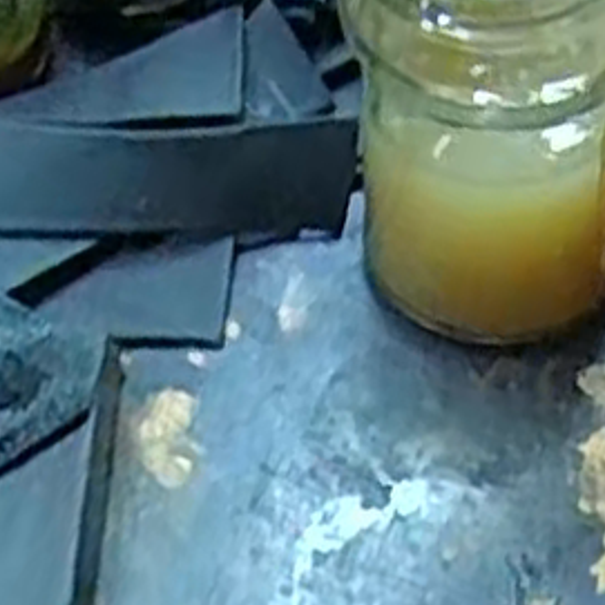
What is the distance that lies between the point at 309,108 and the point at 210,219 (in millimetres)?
45

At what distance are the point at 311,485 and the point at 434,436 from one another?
1.43 inches

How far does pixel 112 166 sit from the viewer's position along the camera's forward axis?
0.432m

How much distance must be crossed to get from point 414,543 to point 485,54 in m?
0.133

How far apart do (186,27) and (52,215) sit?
0.250ft

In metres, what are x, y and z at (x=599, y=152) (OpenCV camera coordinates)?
(0.075, -0.038, 0.370)

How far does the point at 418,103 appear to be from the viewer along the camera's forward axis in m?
0.352

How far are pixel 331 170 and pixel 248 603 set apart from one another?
0.130 meters

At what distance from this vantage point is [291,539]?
0.395 metres

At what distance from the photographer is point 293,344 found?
430 mm

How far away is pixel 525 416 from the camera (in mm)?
407

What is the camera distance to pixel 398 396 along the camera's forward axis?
1.367 ft

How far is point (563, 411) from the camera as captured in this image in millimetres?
409

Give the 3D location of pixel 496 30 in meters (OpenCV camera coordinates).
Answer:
(0.043, -0.061, 0.327)

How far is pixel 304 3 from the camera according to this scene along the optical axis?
45.3 centimetres

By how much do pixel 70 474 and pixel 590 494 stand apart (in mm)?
136

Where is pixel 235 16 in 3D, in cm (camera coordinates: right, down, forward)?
(-2.0, -8.7, 45.6)

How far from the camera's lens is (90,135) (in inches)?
17.21
